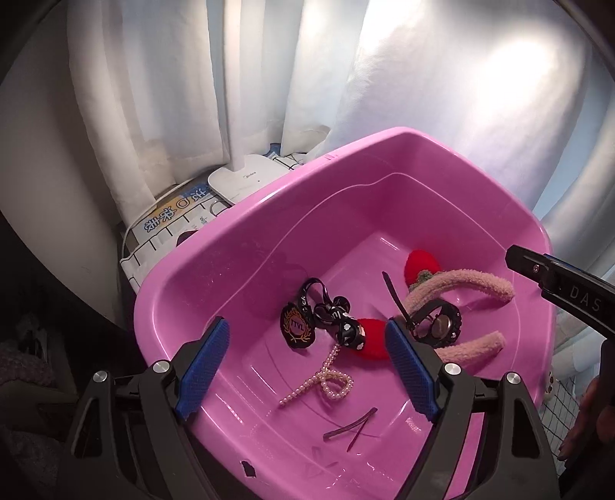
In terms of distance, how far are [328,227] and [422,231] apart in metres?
0.17

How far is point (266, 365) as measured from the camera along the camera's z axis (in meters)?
0.26

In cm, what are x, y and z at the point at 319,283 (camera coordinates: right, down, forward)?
(1.6, 3.5, 31.4)

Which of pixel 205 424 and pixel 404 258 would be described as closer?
pixel 205 424

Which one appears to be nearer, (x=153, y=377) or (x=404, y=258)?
(x=153, y=377)

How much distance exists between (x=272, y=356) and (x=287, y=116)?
0.42 metres

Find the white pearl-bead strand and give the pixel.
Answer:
(327, 381)

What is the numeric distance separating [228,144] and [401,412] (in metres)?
0.50

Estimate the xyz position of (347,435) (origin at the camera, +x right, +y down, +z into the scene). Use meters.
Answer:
(0.046, 0.207, 0.214)

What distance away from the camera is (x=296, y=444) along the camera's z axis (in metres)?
0.20

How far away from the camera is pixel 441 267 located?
0.33 m

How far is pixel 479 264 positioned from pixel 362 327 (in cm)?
20.2

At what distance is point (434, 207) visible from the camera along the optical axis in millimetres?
293

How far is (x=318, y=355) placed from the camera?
0.878ft

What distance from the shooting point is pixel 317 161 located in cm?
17.9

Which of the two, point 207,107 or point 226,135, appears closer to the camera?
point 207,107

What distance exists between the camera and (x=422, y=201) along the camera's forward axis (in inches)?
11.84

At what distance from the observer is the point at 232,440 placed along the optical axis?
7.2 cm
